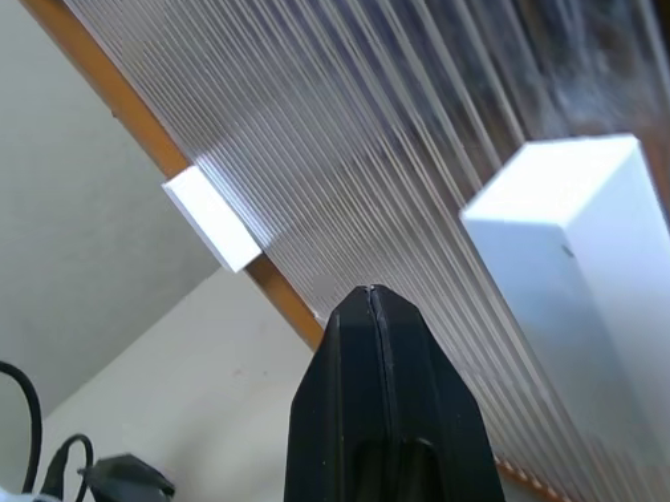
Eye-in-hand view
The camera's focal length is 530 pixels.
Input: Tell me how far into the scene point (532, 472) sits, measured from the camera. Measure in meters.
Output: 0.159 meters from the camera.
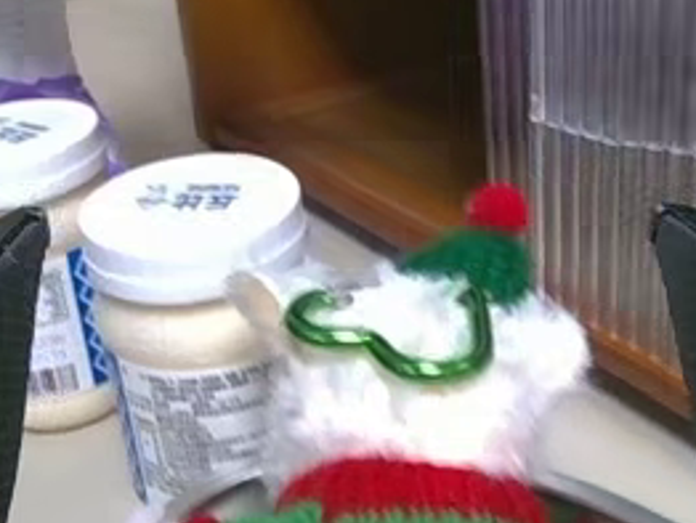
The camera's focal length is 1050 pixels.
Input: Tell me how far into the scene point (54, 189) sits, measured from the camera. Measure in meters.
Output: 0.291 meters from the camera.
